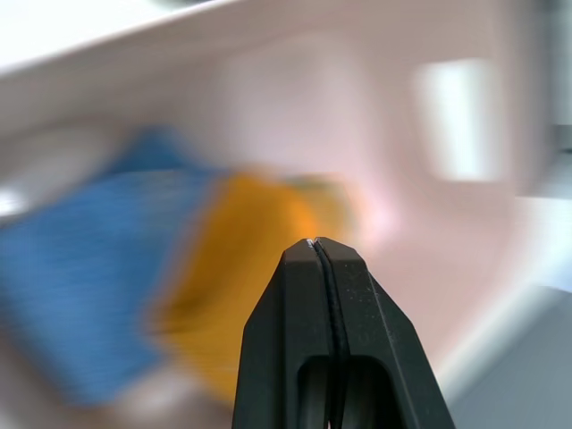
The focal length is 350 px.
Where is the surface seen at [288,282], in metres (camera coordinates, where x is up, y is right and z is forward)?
(-0.014, 0.000, 0.070)

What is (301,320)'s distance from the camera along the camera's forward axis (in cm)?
6.2

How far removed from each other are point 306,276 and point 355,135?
163 millimetres

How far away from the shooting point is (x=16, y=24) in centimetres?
13.0

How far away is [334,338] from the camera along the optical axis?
0.203 ft

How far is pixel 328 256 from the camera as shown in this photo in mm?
79

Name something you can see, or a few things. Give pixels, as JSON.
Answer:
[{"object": "mustard", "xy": [224, 267]}]

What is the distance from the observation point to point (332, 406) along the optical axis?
62 millimetres

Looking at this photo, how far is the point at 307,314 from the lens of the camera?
6.4 centimetres

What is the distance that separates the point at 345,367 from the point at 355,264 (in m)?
0.02

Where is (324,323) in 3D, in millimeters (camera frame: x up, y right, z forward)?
(-20, 7, 62)

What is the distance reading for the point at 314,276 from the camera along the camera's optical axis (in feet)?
0.24

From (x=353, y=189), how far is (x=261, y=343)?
174mm

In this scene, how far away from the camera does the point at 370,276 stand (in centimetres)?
7.2
